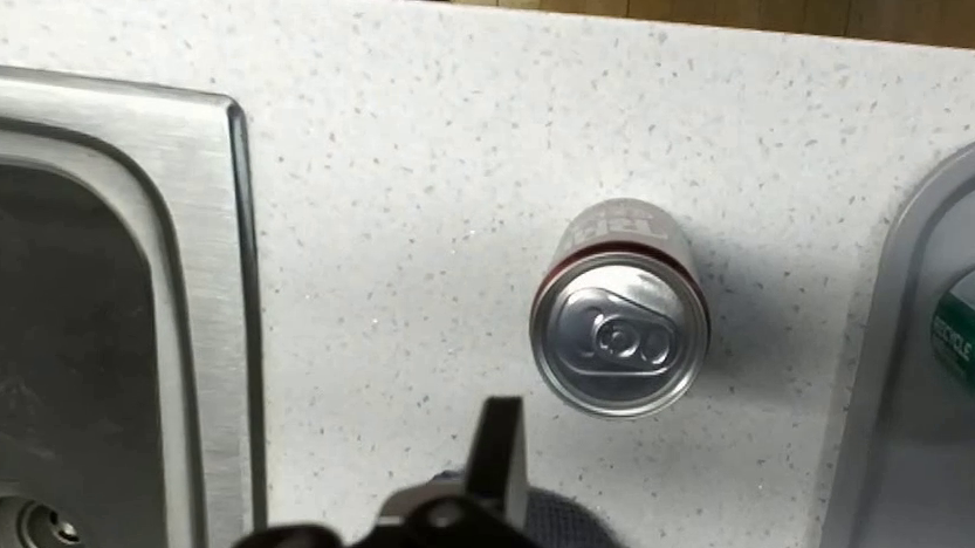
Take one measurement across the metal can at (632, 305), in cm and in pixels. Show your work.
Actual size ≈ 5.3 cm
Endpoints: (530, 334), (700, 287)
Size in the image = sqrt((700 - 530)^2 + (334 - 287)^2) = 176 px
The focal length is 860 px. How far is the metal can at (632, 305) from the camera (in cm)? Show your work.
Distance = focal length * actual size / size in the image = 860 * 5.3 / 176 = 25.9 cm
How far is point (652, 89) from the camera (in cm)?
33.4
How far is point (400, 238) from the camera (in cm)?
35.9
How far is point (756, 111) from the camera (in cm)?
33.4
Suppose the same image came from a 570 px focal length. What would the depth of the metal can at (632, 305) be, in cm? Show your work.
Distance = focal length * actual size / size in the image = 570 * 5.3 / 176 = 17.2 cm
